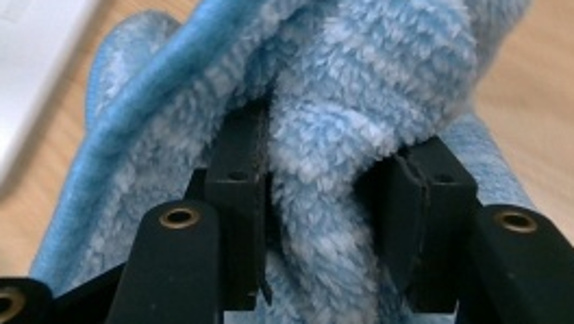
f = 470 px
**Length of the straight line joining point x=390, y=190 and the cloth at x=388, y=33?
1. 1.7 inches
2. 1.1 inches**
2

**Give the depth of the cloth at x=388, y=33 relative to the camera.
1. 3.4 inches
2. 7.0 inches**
1

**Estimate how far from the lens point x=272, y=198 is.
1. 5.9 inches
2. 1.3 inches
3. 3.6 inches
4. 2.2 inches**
3

